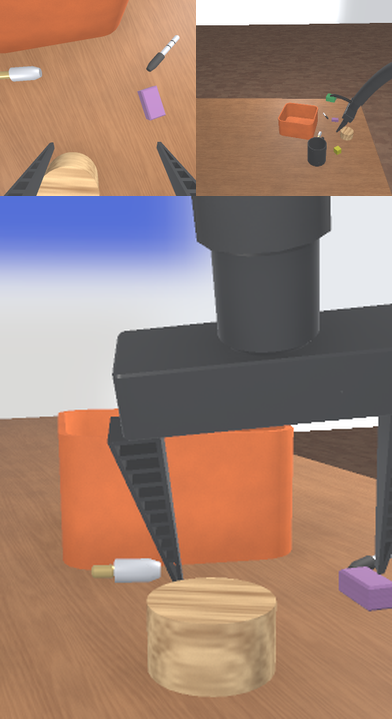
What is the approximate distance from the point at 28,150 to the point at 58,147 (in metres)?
0.033

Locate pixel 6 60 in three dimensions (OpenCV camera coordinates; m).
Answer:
(-0.100, -0.041, 0.159)

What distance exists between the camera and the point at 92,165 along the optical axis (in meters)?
0.154

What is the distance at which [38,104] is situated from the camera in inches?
6.35

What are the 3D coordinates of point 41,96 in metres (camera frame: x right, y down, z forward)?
(-0.062, -0.001, 0.161)

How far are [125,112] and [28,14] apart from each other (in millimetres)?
128

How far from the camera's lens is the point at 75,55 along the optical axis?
0.162 metres

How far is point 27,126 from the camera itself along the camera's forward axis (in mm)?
161

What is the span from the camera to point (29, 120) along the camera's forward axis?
0.528 ft

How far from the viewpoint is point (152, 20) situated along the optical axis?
0.166 meters

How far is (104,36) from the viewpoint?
6.43 inches

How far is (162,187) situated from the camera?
0.555ft

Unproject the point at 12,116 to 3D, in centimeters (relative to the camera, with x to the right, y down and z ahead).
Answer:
(-9.3, 2.0, 16.0)

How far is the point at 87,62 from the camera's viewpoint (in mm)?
163
